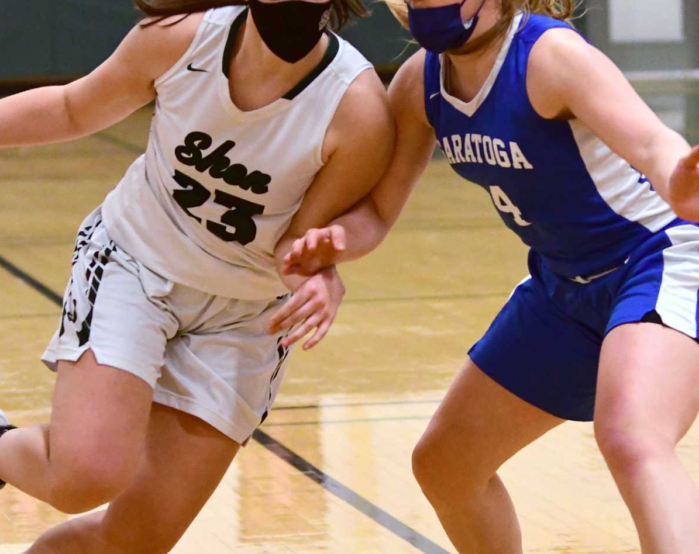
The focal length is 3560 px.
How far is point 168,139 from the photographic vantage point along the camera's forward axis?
622 centimetres

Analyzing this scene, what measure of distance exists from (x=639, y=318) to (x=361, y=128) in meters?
0.83

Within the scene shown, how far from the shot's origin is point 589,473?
8.94 meters

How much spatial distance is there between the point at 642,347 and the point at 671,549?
1.42ft

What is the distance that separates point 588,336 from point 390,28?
25477 mm

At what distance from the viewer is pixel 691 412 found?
5.31 m

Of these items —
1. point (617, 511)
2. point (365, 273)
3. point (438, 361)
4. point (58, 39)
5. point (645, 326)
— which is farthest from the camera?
point (58, 39)

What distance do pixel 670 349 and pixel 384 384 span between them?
564 centimetres

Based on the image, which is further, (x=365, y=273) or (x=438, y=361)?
(x=365, y=273)

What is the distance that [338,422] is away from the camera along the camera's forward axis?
1000 centimetres

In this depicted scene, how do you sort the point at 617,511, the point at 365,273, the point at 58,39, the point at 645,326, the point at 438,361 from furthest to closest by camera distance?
the point at 58,39, the point at 365,273, the point at 438,361, the point at 617,511, the point at 645,326

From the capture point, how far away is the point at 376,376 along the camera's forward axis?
11.1 metres

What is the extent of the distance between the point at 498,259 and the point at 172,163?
9.36 meters

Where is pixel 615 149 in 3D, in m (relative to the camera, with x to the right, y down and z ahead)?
(0.40, -0.19, 5.35)

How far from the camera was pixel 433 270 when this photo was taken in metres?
15.0

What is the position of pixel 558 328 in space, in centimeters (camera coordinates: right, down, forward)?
(35, 9, 597)

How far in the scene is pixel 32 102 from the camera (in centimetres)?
648

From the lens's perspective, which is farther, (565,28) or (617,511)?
(617,511)

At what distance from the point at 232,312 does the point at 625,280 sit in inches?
34.5

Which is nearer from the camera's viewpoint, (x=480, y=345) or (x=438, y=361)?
(x=480, y=345)

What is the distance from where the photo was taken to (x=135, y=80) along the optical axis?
6.24 metres

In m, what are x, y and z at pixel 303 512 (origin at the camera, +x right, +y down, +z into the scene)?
(-0.11, 0.55, 8.32)

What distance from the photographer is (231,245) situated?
6.15 metres
